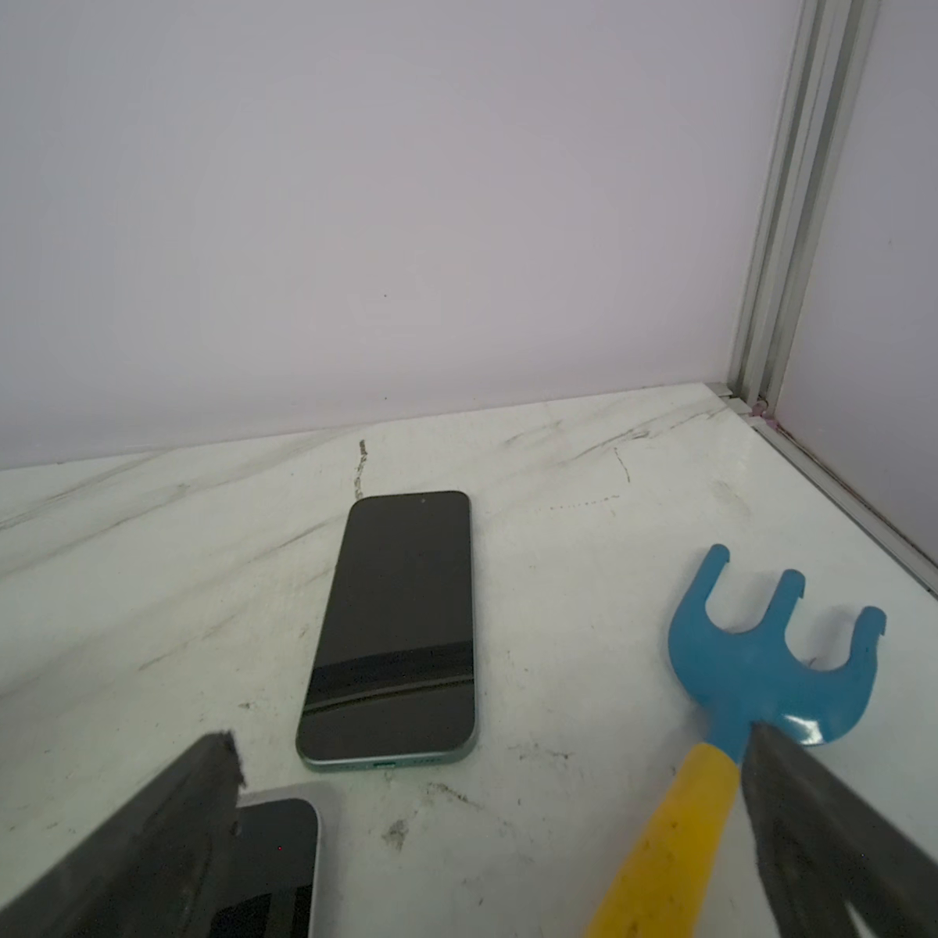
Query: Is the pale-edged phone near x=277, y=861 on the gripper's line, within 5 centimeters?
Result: No.
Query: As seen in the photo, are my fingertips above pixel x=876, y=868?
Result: Yes.
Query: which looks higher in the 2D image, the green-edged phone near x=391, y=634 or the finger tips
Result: The green-edged phone near x=391, y=634.
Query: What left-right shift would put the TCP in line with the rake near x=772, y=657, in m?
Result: Right: 0.112 meters.
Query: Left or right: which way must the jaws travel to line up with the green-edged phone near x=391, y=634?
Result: Left.
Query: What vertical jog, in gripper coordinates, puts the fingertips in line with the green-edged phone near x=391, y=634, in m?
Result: Down: 0.087 meters.
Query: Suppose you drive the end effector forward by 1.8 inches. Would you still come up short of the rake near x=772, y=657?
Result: Yes.
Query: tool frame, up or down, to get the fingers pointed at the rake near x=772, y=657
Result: Down.
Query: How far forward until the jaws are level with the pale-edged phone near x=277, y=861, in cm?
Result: About 3.4 centimeters.
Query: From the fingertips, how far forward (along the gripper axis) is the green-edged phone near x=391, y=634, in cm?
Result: About 11.9 centimeters.
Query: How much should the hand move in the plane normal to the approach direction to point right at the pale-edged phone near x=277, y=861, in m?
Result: Left: 0.066 meters, then down: 0.095 meters.
